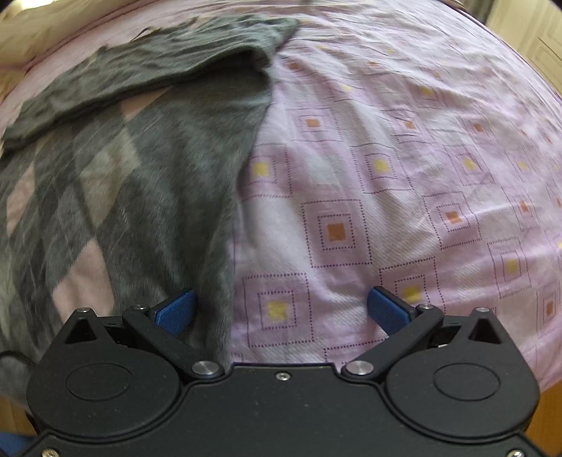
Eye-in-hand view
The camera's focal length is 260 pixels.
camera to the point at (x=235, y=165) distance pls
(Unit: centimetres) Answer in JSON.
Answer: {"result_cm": 15.6}
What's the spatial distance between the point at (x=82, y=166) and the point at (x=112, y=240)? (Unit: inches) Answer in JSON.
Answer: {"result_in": 3.5}
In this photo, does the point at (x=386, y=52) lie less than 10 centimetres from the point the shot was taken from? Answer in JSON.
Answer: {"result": false}
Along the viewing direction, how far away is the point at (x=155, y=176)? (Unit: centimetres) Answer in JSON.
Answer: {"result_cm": 16.2}
